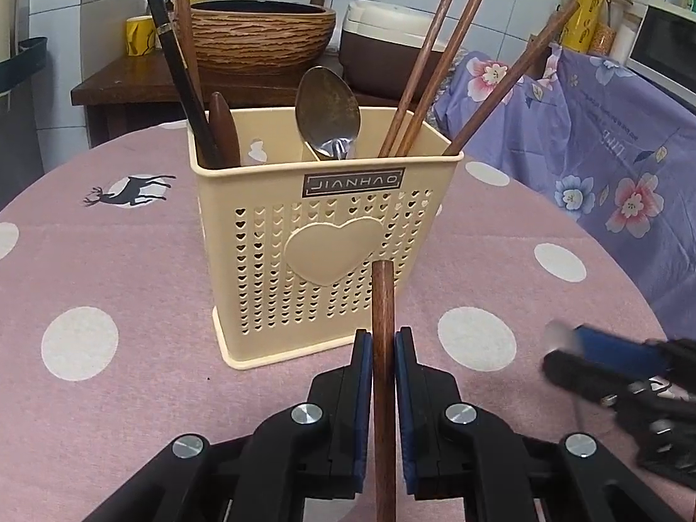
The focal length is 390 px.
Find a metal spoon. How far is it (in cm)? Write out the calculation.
Position in the image: (330, 116)
Edges: (294, 113), (360, 113)
Span in the image = 360 - 294 = 66 px
Real span ≈ 3.8 cm
Distance = focal length * real span / span in the image = 390 * 3.8 / 66 = 22.5 cm
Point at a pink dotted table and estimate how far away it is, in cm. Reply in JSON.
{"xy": [68, 298], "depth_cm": 23.6}
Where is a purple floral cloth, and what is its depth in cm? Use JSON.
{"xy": [666, 178], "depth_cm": 65.5}
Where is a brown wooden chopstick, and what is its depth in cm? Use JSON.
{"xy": [384, 424], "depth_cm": 11.0}
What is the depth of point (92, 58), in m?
0.631
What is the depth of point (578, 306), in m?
0.364
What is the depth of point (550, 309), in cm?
35.2
